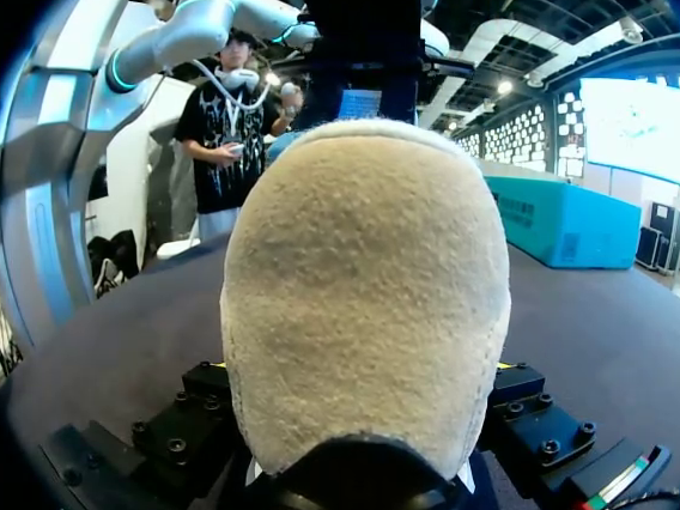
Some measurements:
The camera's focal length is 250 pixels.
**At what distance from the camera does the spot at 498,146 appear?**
208.9 in.

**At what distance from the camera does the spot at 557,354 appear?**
5.1 in.

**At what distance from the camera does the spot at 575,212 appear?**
10.4 in.

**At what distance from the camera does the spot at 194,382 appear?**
2.7 in.

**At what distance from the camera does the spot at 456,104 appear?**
213.2 in.

